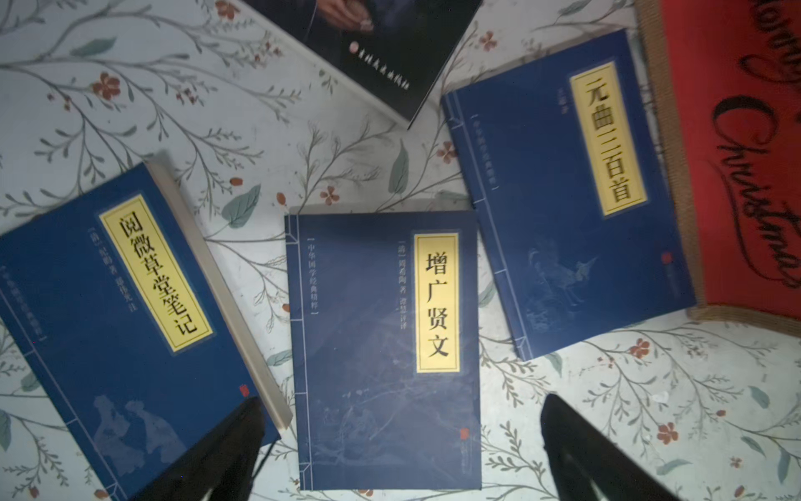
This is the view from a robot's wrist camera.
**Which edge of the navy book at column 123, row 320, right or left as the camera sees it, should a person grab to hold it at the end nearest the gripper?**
right

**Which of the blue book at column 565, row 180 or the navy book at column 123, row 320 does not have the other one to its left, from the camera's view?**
the navy book

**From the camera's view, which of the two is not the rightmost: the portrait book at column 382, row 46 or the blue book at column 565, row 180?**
the portrait book

